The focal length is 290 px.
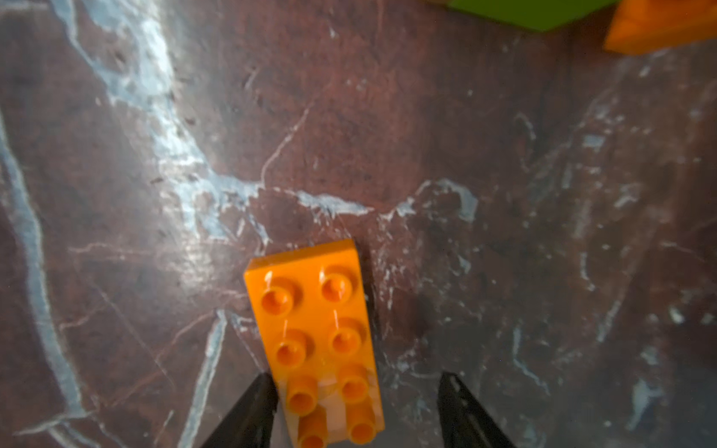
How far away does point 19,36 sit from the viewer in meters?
0.066

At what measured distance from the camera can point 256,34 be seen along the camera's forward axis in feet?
0.235

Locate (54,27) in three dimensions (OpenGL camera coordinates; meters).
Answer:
(-0.071, 0.043, -0.066)

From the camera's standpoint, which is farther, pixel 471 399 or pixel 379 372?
pixel 379 372

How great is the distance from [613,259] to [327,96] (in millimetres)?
111

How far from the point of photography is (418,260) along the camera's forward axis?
0.310ft

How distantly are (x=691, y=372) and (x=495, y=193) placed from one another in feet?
0.408

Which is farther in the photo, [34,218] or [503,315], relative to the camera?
[503,315]

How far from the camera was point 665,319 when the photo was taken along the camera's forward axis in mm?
115

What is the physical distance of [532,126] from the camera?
87 mm

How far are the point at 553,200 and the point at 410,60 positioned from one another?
62 millimetres

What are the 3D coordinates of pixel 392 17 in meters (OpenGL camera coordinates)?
(0.009, 0.050, -0.074)

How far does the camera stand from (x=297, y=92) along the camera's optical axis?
0.076 m

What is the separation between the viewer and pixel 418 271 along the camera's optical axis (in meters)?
0.095

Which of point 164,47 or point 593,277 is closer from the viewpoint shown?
point 164,47

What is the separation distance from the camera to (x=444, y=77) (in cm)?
8.0

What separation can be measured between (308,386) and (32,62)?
10.4cm

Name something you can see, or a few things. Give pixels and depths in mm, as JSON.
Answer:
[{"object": "counter", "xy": [530, 237], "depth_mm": 97}, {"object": "orange brick", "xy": [316, 327], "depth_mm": 83}]
